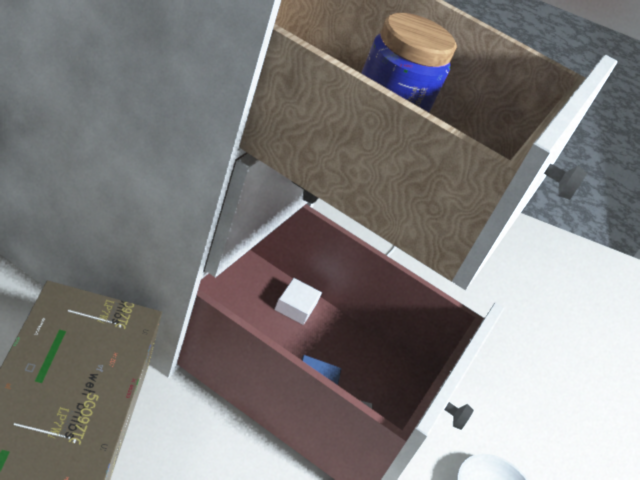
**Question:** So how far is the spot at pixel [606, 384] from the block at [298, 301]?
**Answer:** It comes to 0.423 m.

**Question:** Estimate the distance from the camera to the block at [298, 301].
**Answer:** 0.866 m or so.

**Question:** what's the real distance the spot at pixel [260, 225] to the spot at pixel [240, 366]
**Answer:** Just about 0.138 m.

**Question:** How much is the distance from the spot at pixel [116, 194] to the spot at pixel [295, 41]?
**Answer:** 0.245 m

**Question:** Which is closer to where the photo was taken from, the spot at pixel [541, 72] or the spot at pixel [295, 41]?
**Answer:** Looks like the spot at pixel [295, 41].

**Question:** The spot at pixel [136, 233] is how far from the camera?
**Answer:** Roughly 0.693 m from the viewpoint.

